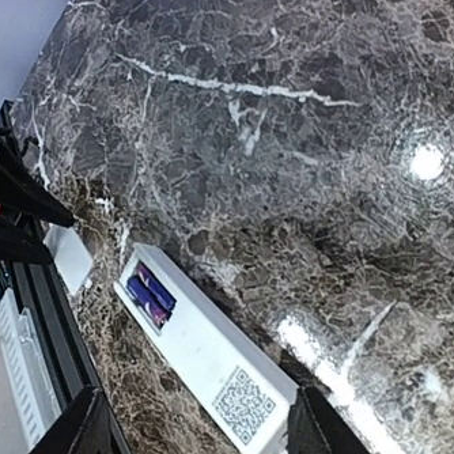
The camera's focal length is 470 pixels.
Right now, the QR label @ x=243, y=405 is 11 cm from the gripper tips.
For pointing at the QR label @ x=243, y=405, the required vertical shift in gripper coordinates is down.
